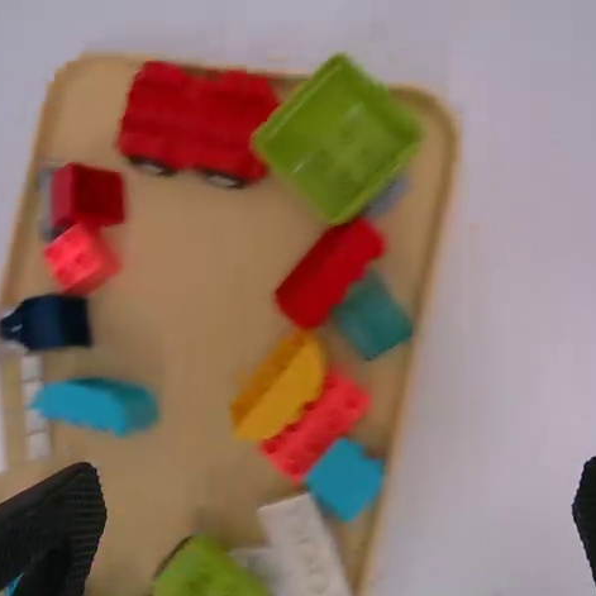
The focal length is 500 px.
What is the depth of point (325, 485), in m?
0.247
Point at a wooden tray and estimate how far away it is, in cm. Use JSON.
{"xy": [201, 277], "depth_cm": 29.9}
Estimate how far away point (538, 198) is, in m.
0.263
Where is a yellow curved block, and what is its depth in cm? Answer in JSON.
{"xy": [280, 386], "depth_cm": 25.2}
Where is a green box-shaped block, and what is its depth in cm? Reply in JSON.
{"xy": [341, 138], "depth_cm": 25.3}
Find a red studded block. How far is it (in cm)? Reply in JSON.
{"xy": [319, 427], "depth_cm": 26.6}
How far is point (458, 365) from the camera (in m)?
0.267
